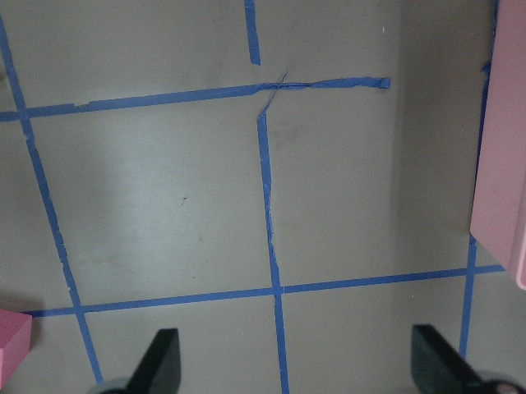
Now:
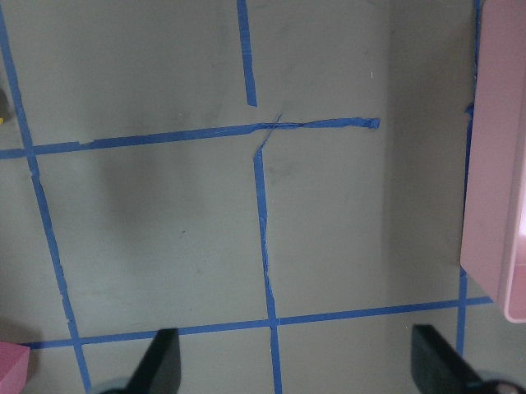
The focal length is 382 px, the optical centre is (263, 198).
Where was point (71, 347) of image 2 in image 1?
[74, 315]
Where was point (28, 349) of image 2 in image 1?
[30, 317]
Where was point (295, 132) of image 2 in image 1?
[301, 93]
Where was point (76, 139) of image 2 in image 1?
[70, 101]
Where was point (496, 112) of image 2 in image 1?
[515, 69]
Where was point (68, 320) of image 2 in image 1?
[70, 288]
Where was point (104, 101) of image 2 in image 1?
[99, 59]
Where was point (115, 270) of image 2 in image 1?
[116, 238]
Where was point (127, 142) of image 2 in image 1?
[125, 104]
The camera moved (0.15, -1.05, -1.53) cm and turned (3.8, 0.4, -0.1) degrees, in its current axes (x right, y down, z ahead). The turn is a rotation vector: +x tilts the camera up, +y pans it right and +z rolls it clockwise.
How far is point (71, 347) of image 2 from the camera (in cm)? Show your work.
Same point in image 1: (74, 315)
Lens distortion: small
Corrected for the turn = (74, 315) rotated by (-3.8, -0.4, 0.1) degrees = (66, 343)
Shift in x = 66 - 71 = -5 px, too small to triangulate
Depth by eye ≈ 46.9 cm
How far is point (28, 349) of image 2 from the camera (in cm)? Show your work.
Same point in image 1: (30, 317)
Lens distortion: small
Corrected for the turn = (30, 317) rotated by (-3.8, -0.4, 0.1) degrees = (21, 346)
Shift in x = 21 - 28 = -7 px, too small to triangulate
Depth by eye ≈ 46.4 cm
